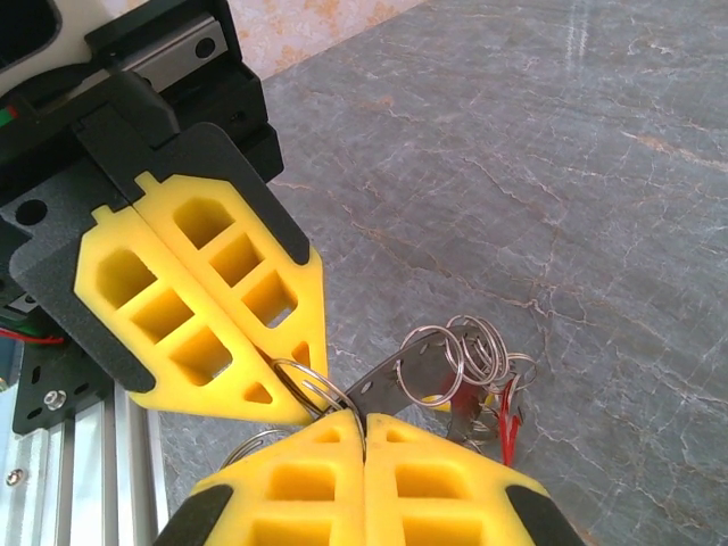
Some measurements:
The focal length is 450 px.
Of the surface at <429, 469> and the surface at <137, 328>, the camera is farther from the surface at <137, 328>.
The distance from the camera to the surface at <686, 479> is 194mm.
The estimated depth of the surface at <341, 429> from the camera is 83mm.
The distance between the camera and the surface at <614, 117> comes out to 345mm.
